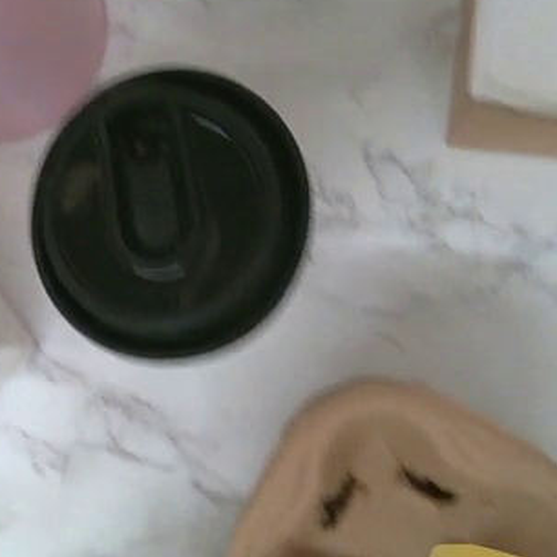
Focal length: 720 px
<question>Which half, bottom or top, does the black lid occupy after the frame is given a three-quarter turn anticlockwise?</question>
<answer>top</answer>
<question>If the image centre were the origin and the x-axis pointed right, would the black lid's x value be negative or positive?</question>
<answer>negative</answer>
